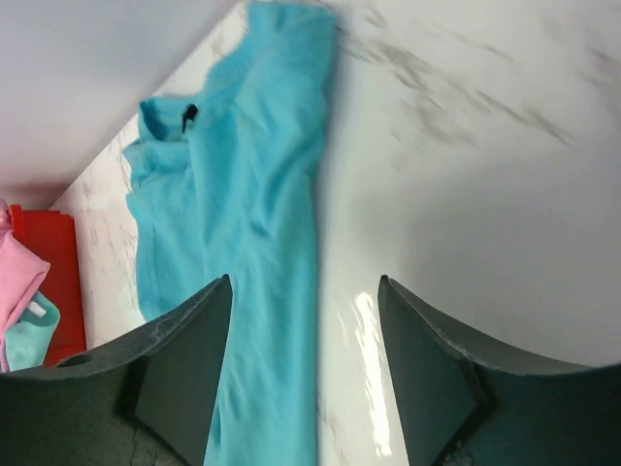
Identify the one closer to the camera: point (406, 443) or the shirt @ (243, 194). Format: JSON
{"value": "point (406, 443)"}

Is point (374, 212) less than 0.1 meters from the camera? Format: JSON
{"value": false}

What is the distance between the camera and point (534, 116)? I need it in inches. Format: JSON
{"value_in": 4.6}

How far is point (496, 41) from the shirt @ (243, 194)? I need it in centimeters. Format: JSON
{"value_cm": 13.4}

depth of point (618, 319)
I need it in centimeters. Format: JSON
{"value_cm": 10.5}

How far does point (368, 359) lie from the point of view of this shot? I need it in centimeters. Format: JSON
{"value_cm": 17.3}

